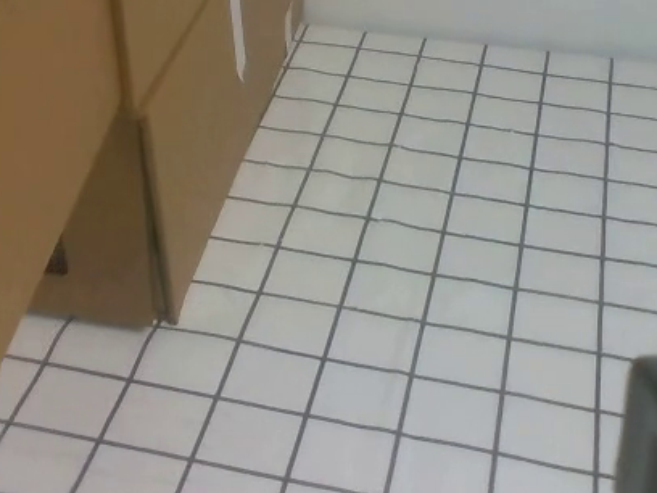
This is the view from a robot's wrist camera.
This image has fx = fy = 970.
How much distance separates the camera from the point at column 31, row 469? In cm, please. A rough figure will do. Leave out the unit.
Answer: 47
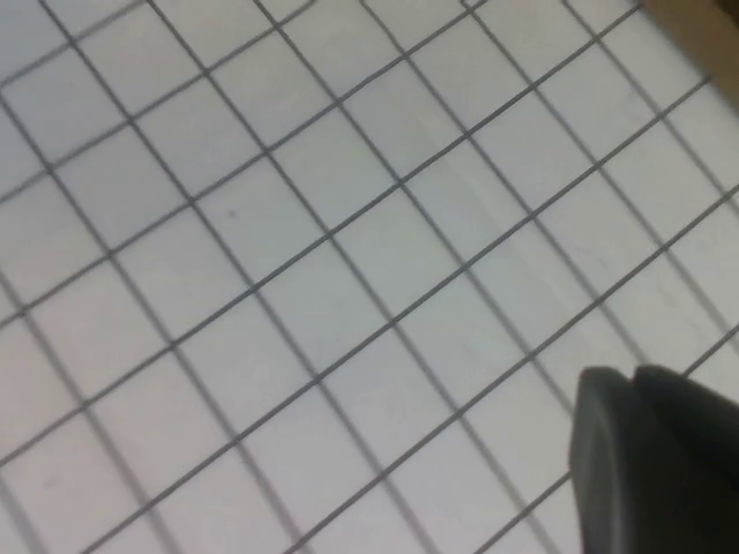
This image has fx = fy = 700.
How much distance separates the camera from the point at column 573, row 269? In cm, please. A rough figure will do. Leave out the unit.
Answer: 32
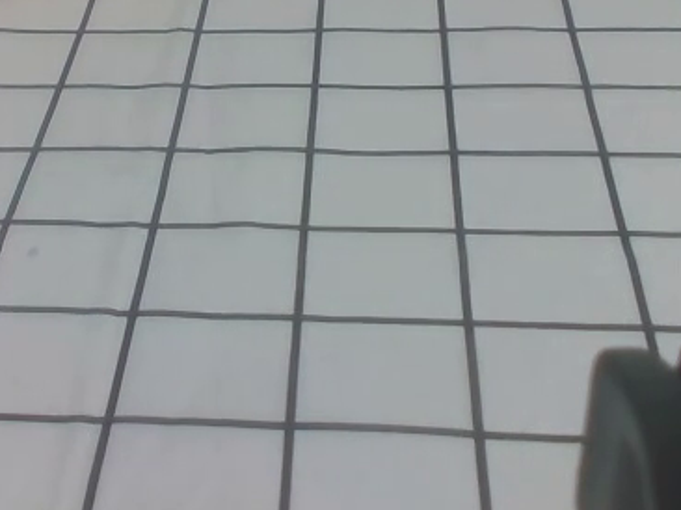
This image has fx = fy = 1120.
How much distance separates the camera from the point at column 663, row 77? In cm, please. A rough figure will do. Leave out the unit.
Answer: 41
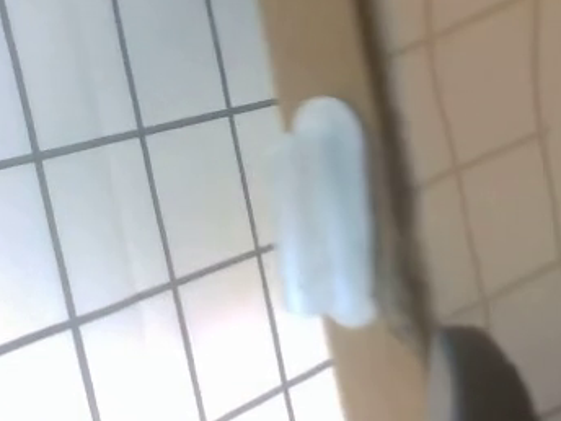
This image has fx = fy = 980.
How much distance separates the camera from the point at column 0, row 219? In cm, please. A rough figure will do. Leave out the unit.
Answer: 27
